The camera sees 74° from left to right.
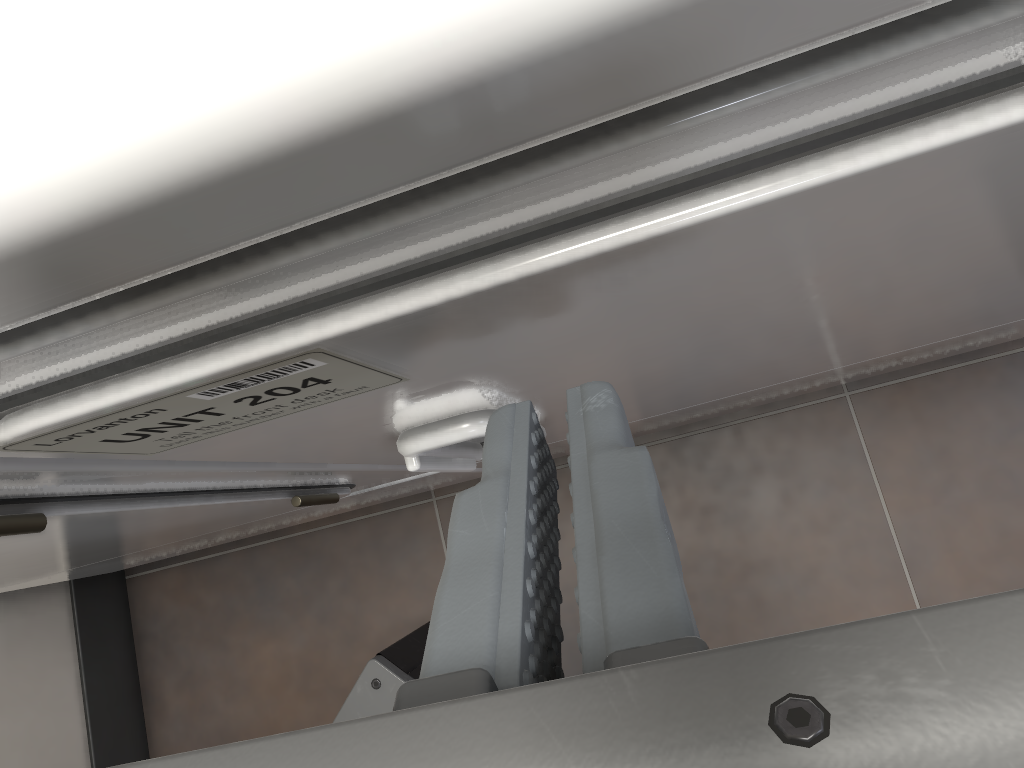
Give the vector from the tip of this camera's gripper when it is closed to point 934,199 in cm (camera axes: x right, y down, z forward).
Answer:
(9.3, -5.6, 1.4)

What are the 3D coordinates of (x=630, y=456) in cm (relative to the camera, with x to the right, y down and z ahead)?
(2.0, 1.2, 11.7)

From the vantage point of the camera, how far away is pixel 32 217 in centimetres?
9.9

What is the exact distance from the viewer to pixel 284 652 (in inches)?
41.57

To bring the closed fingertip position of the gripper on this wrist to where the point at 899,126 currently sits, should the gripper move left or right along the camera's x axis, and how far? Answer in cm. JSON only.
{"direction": "right", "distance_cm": 6.6}

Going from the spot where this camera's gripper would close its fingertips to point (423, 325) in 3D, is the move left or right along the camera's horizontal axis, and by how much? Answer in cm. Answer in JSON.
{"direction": "left", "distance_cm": 3.3}

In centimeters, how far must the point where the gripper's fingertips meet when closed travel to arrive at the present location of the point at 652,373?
19.7

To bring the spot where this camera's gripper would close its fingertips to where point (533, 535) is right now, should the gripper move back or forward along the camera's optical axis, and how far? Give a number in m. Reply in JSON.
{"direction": "back", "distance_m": 0.040}

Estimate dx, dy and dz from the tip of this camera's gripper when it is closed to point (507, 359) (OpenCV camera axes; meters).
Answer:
(-0.013, -0.019, 0.075)

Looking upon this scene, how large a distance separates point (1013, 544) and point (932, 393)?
0.680 ft

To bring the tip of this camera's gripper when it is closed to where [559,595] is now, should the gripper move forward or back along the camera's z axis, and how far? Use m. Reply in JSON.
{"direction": "back", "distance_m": 0.035}

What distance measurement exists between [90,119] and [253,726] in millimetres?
1166

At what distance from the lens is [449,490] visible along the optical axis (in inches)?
40.46

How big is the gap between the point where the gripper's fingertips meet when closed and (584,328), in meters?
0.066

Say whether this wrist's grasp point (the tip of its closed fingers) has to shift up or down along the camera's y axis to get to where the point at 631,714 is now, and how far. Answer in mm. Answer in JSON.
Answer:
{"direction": "down", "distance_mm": 19}

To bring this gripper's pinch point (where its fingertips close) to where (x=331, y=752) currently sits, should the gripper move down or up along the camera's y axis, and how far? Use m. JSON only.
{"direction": "down", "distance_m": 0.026}

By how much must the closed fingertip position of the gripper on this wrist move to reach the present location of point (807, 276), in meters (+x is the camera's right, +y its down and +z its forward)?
(0.083, -0.044, 0.062)

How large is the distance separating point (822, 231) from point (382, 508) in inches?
37.31

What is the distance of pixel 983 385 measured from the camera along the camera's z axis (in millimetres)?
883

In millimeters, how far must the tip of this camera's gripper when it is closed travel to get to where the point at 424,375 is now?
81
